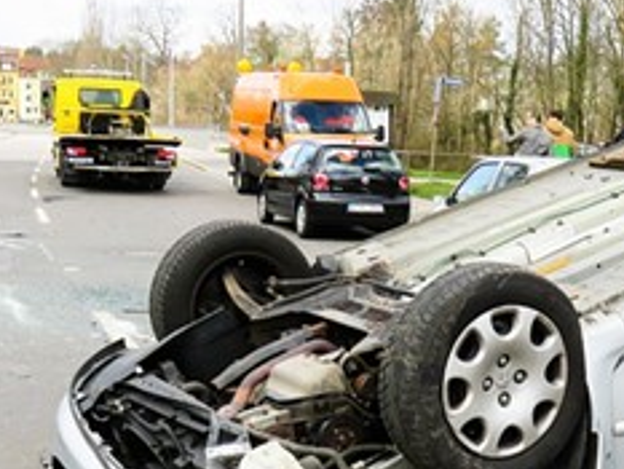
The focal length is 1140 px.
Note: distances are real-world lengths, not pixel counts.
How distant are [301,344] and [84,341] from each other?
435 centimetres

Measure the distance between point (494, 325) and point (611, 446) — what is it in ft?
1.76

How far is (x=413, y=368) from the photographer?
11.1 feet

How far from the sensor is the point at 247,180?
26613 mm

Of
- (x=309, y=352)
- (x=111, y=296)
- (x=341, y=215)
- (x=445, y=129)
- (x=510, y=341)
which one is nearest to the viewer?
(x=510, y=341)

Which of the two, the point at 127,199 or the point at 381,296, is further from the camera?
the point at 127,199

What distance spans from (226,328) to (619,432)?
193 cm

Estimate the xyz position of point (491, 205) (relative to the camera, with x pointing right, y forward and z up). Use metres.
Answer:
(0.86, 5.42, 0.14)

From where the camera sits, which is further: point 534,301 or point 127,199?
point 127,199

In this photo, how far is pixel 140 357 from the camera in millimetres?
4676

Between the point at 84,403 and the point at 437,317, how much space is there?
162 cm

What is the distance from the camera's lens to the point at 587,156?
563 cm

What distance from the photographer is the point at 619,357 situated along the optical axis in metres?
3.56

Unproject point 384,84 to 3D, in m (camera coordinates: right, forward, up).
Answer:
(2.86, 44.75, 5.85)

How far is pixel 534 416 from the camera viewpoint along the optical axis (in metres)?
3.50

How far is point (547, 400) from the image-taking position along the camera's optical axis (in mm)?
3498

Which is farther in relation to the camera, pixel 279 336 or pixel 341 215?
pixel 341 215

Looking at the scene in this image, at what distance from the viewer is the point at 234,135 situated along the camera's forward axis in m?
28.5

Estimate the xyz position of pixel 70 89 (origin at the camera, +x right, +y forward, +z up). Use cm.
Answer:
(-541, 2682, 326)

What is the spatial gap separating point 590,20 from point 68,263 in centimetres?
2316

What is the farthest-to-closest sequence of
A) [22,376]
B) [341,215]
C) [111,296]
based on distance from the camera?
[341,215] > [111,296] > [22,376]

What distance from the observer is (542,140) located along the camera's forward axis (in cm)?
1650

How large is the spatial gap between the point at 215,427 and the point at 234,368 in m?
0.80
